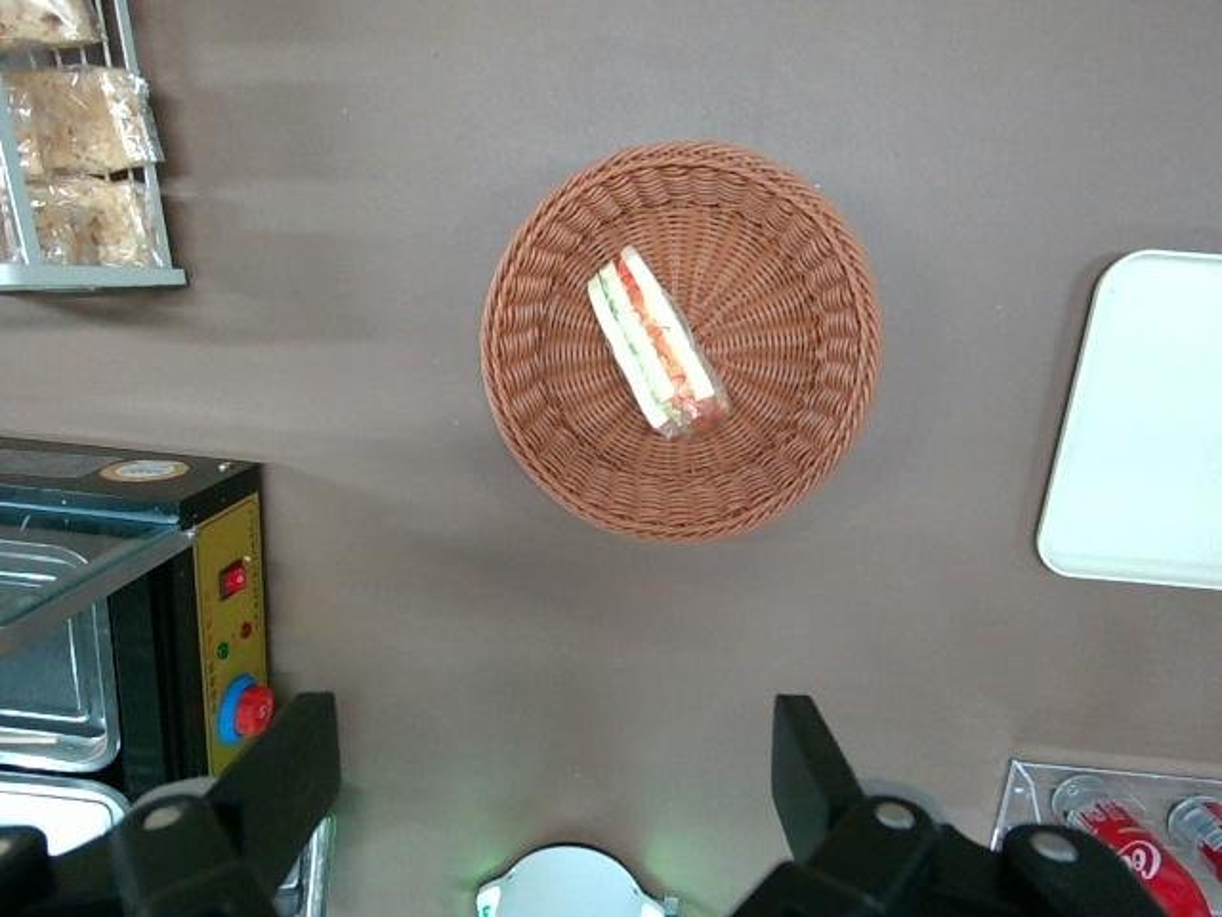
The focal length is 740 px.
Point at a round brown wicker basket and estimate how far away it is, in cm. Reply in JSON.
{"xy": [554, 440], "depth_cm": 60.0}
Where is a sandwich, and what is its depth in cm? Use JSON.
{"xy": [655, 344], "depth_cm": 50.3}
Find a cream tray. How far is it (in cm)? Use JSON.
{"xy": [1146, 423], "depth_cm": 59.5}
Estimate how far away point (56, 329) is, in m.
0.627
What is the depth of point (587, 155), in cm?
57.0
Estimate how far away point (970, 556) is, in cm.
63.3
